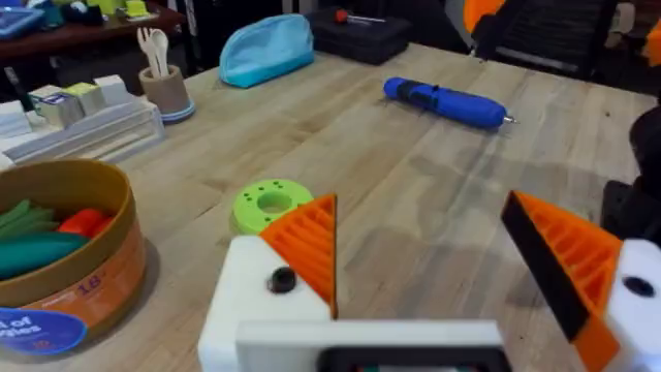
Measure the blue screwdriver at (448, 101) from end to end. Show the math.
Actual size ≈ 21.9 cm
Edge pixels: (387, 81), (511, 122)
Size in pixels = √((511 - 387)² + (122 - 81)²) = 131 px
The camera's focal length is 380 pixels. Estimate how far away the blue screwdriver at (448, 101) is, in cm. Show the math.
Distance from the camera = focal length × actual size / size in pixels = 380 × 21.9 / 131 = 63.5 cm
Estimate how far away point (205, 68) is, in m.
2.758
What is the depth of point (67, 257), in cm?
23.8
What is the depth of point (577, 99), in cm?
70.2
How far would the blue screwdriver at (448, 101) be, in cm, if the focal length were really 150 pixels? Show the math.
Distance from the camera = focal length × actual size / size in pixels = 150 × 21.9 / 131 = 25.1 cm
